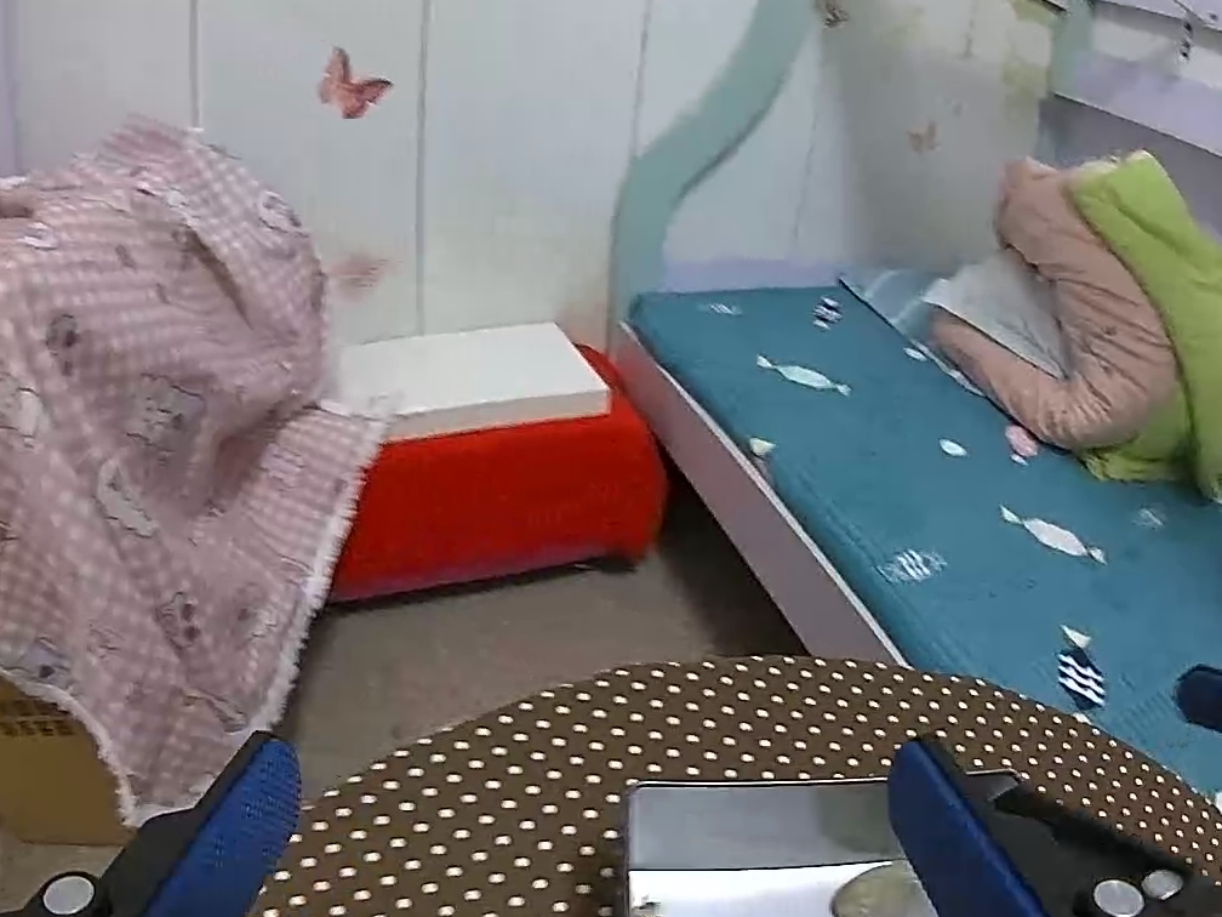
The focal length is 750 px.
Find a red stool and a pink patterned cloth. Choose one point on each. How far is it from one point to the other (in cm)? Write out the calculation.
Red stool: at (529, 497), depth ≈ 124.7 cm
Pink patterned cloth: at (30, 415), depth ≈ 48.9 cm
Difference in the image plane ≈ 36.7 cm
Depth difference = 124.7 − 48.9 = 75.8 cm
Distance = √(difference in the image plane² + depth difference²) = √(36.7² + 75.8²) = 84.2 cm
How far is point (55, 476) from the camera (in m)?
0.517
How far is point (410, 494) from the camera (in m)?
1.157
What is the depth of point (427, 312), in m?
1.364
